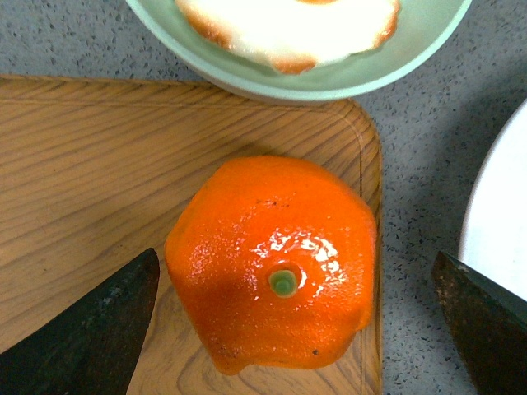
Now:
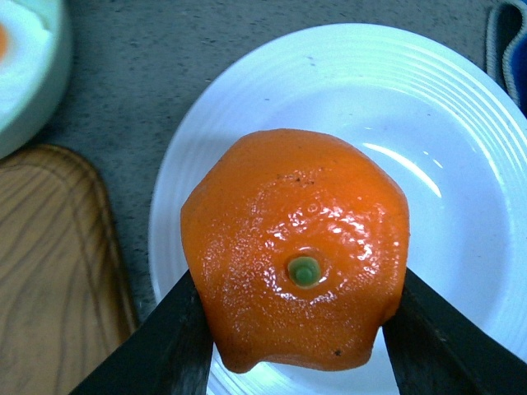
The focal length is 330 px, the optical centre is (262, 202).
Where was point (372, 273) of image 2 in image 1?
moved
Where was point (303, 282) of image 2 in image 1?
moved
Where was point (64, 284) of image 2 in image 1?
hidden
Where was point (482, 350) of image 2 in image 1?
on the gripper
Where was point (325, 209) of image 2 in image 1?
moved
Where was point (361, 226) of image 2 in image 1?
moved
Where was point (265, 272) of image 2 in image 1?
moved
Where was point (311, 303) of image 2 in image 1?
moved
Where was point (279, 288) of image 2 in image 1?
moved
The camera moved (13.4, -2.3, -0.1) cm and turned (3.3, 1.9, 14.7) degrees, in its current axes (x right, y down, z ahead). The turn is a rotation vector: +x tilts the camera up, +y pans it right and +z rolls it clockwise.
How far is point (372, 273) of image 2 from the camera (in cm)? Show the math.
Match in image 1: it moved, so can't triangulate
Estimated depth ~ 7.7 cm
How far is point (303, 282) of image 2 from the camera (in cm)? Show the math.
Match in image 1: it moved, so can't triangulate
Estimated depth ~ 7.5 cm
